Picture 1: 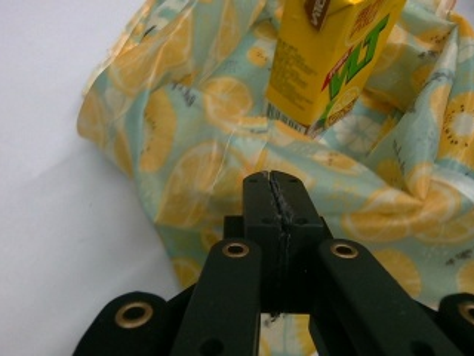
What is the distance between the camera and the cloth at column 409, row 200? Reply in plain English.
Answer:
The cloth at column 409, row 200 sits 12.2 centimetres from the camera.
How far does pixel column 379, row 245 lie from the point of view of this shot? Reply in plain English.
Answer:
The image puts pixel column 379, row 245 at a depth of 14.0 centimetres.
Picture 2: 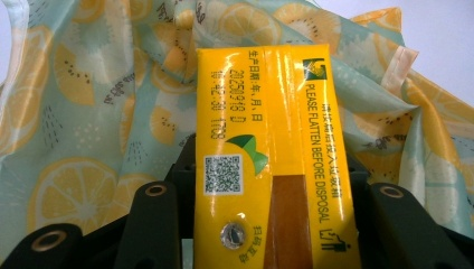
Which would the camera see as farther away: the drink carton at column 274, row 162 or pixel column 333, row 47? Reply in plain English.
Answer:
Of the drink carton at column 274, row 162 and pixel column 333, row 47, the more remote from the camera is pixel column 333, row 47.
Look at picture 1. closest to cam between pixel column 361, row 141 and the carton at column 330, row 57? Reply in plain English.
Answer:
The nearer to the camera, of pixel column 361, row 141 and the carton at column 330, row 57, is the carton at column 330, row 57.
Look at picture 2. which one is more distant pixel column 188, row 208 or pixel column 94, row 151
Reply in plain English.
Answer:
When pixel column 188, row 208 and pixel column 94, row 151 are compared by camera distance, the farther is pixel column 94, row 151.
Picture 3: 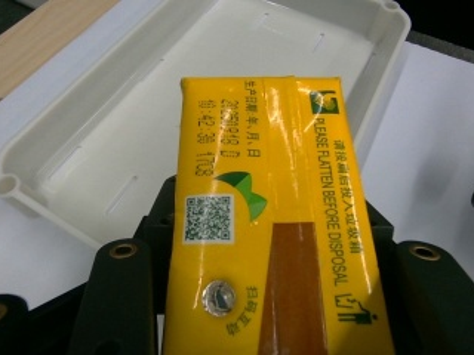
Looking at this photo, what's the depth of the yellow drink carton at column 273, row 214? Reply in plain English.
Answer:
The distance from the camera to the yellow drink carton at column 273, row 214 is 7.4 centimetres.
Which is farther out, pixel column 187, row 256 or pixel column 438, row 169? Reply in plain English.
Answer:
Given pixel column 187, row 256 and pixel column 438, row 169, the farther one from the lens is pixel column 438, row 169.
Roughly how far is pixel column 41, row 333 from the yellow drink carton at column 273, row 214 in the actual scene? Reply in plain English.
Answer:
Measured in 3D, the distance from pixel column 41, row 333 to the yellow drink carton at column 273, row 214 is 5.3 centimetres.
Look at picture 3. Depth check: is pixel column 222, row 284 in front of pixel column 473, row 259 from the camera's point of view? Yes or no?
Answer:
yes
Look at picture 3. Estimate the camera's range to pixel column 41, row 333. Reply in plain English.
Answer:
Pixel column 41, row 333 is at a depth of 6.1 centimetres.
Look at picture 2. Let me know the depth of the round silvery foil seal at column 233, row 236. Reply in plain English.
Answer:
The camera depth at the round silvery foil seal at column 233, row 236 is 6.6 centimetres.
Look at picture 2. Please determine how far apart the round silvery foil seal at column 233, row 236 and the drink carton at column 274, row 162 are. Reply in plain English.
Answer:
The real-world distance between the round silvery foil seal at column 233, row 236 and the drink carton at column 274, row 162 is approximately 2.3 centimetres.
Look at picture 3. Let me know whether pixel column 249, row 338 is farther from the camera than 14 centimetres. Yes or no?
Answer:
no
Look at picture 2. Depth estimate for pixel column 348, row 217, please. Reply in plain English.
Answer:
The estimated depth of pixel column 348, row 217 from the camera is 6.7 centimetres.
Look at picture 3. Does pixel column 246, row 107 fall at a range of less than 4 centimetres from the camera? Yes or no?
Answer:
no
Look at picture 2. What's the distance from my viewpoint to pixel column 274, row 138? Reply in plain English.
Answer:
The camera is separated from pixel column 274, row 138 by 7.2 centimetres.
